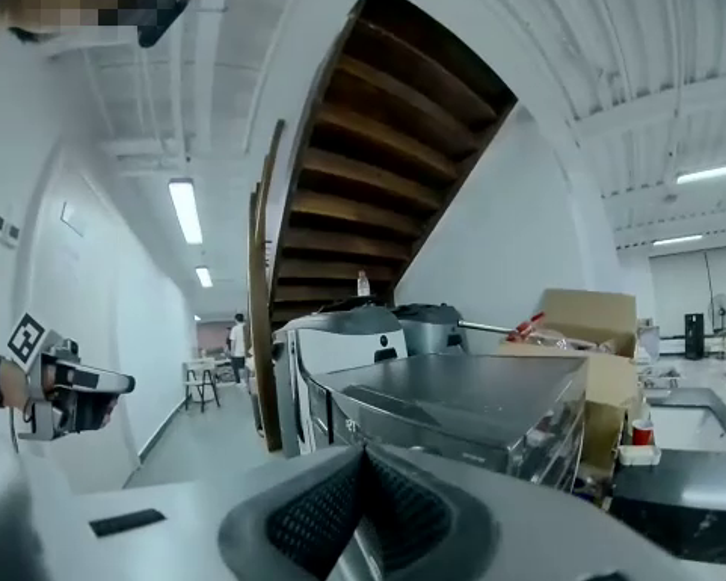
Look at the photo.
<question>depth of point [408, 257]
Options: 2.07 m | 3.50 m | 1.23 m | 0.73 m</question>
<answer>2.07 m</answer>
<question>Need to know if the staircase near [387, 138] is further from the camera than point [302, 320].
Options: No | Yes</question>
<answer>Yes</answer>
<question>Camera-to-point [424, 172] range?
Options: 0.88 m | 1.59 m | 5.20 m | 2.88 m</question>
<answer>1.59 m</answer>
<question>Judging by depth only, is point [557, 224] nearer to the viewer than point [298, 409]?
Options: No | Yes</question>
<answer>No</answer>
